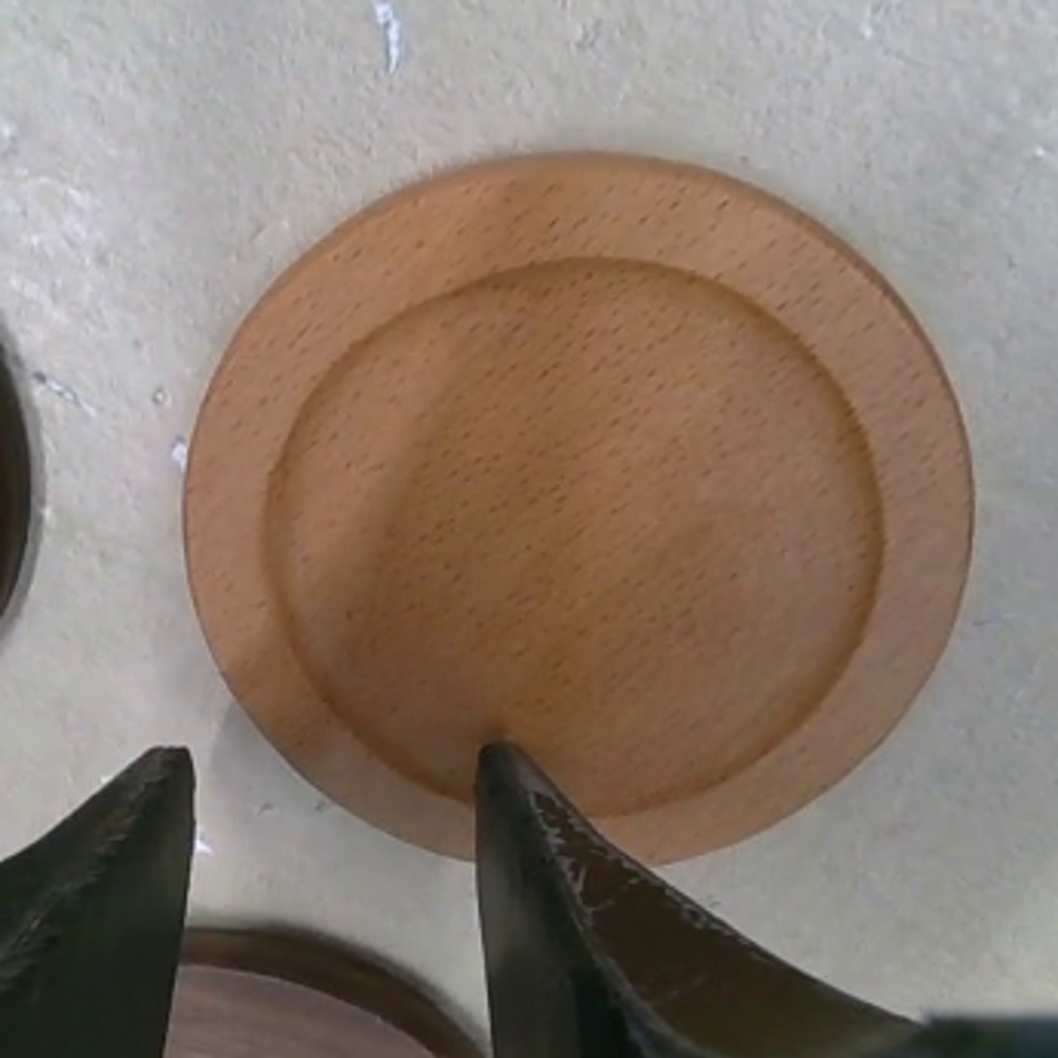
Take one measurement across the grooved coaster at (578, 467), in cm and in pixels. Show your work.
True size ≈ 8.7 cm
Edge pixels: (188, 494), (969, 517)
Size in pixels = √((969 − 188)² + (517 − 494)²) = 781 px
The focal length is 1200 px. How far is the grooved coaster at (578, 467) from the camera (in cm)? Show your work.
Distance from the camera = focal length × true size ÷ size in pixels = 1200 × 8.7 ÷ 781 = 13.4 cm
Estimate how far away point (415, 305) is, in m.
0.127
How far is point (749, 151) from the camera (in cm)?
12.2
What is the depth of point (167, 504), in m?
0.147
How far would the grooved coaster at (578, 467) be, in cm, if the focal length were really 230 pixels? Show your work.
Distance from the camera = focal length × true size ÷ size in pixels = 230 × 8.7 ÷ 781 = 2.6 cm
